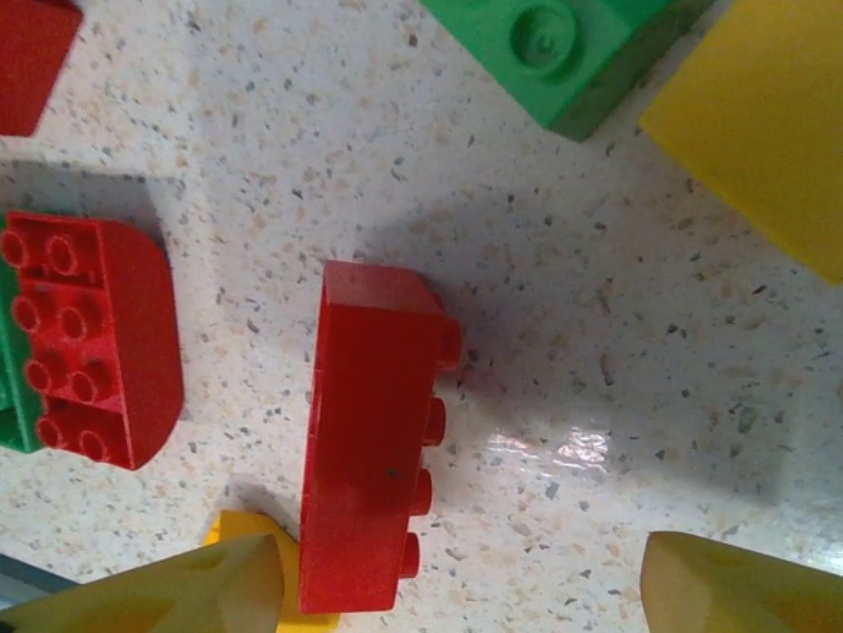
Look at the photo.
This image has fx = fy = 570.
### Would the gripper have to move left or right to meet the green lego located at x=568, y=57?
Right, no doubt.

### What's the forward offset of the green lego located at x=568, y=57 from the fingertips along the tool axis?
0.011 metres or so.

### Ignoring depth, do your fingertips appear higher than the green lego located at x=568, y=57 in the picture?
No.

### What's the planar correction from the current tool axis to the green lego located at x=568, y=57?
Shift 0.013 metres to the right and 0.074 metres up.

